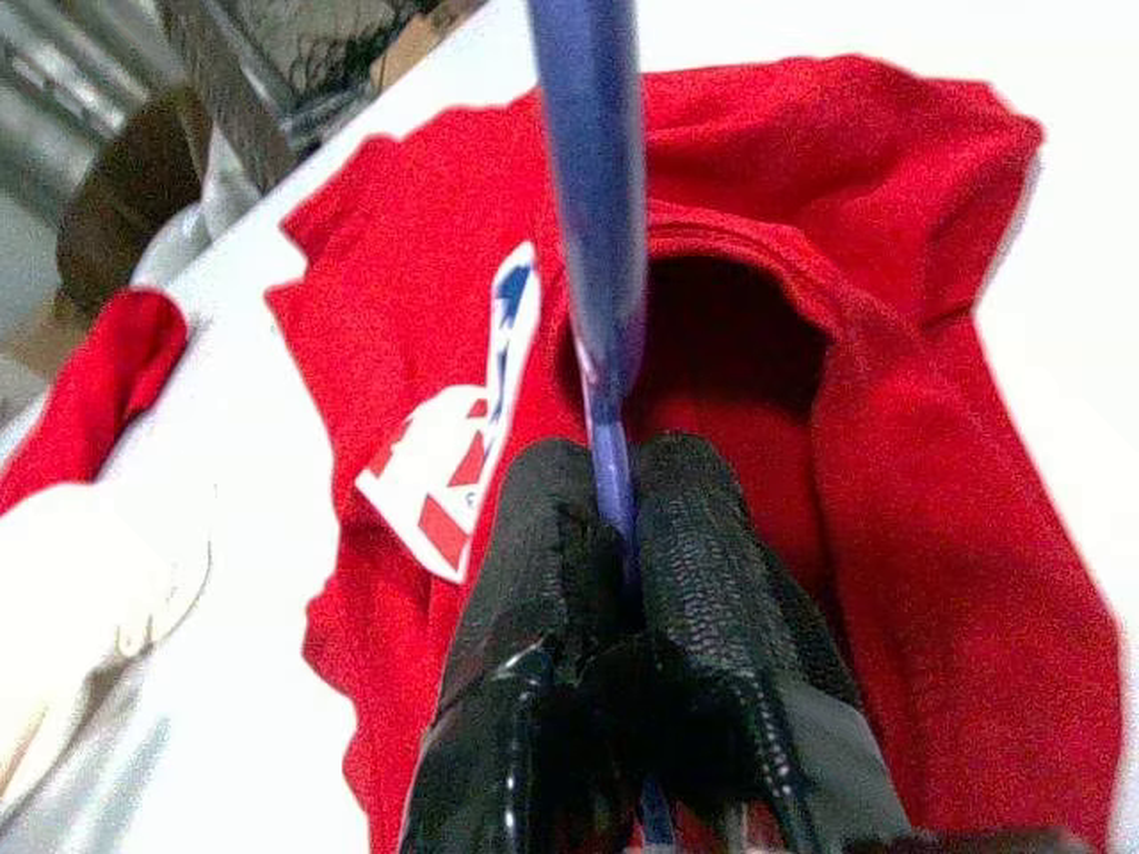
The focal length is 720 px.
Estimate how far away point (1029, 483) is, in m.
0.136
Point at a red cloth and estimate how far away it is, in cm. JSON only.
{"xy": [113, 378], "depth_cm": 51.4}
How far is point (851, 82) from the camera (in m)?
0.185
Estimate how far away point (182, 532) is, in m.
0.352
